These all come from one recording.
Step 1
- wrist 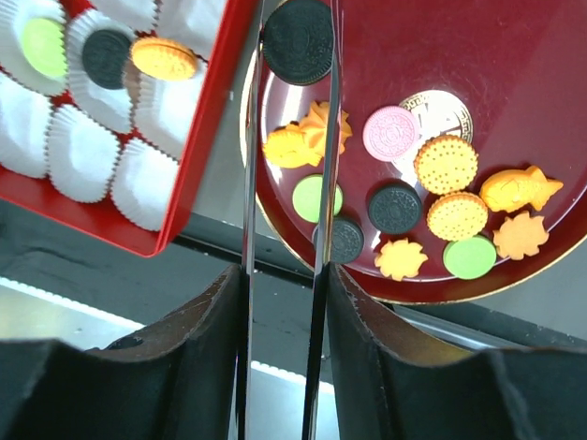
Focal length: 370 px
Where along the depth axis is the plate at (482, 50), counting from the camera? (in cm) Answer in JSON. {"answer_cm": 27.4}
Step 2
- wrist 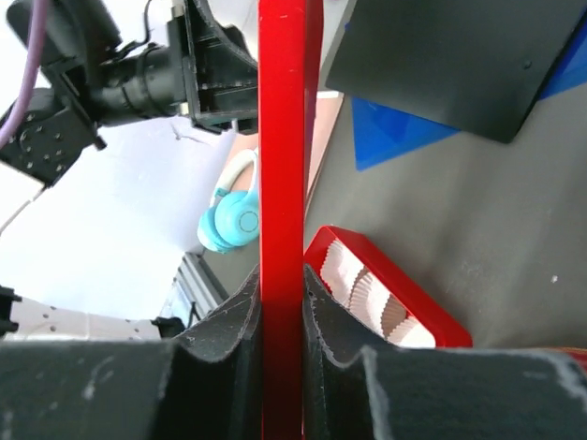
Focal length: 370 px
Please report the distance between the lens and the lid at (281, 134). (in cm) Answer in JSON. {"answer_cm": 10.1}
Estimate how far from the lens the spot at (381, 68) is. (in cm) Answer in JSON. {"answer_cm": 49.6}
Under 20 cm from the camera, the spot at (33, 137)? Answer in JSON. {"answer": false}
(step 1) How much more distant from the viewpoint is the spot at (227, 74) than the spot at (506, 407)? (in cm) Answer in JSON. {"answer_cm": 24.9}
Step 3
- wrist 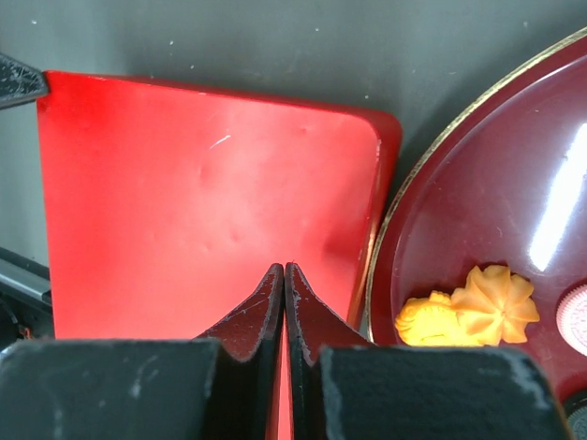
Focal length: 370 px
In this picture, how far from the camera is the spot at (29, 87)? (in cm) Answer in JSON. {"answer_cm": 19.3}
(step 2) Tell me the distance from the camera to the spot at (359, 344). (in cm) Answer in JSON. {"answer_cm": 7.3}
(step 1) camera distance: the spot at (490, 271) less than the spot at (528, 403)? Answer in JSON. {"answer": false}
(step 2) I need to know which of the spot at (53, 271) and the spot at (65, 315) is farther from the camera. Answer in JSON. {"answer": "spot at (53, 271)"}
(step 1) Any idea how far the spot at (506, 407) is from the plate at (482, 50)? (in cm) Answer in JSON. {"answer_cm": 30.8}
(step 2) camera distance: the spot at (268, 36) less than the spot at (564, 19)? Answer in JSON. {"answer": true}
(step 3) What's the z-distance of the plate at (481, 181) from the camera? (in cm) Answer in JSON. {"answer_cm": 19.0}
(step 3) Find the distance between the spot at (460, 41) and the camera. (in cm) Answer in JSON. {"answer_cm": 17.8}
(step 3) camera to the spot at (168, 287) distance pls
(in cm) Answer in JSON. {"answer_cm": 20.8}
